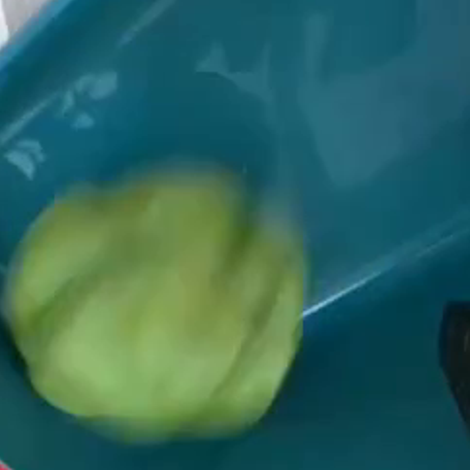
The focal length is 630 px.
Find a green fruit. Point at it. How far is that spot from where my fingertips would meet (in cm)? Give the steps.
Where the fingertips would meet: at (212, 336), depth ≈ 11.0 cm
Green fruit: at (158, 294), depth ≈ 13.8 cm
Forward = object depth - fingertip depth = 13.8 - 11.0 = 2.8 cm
Right of the fingertips ≈ -0.9 cm
Down from the fingertips ≈ -0.4 cm
Straight-line distance = √(forward² + right² + down²) = √(2.8² + (-0.9)² + (-0.4)²) = 3.0 cm
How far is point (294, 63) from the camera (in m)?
0.170
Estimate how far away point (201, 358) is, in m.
0.138
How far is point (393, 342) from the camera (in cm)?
19.0
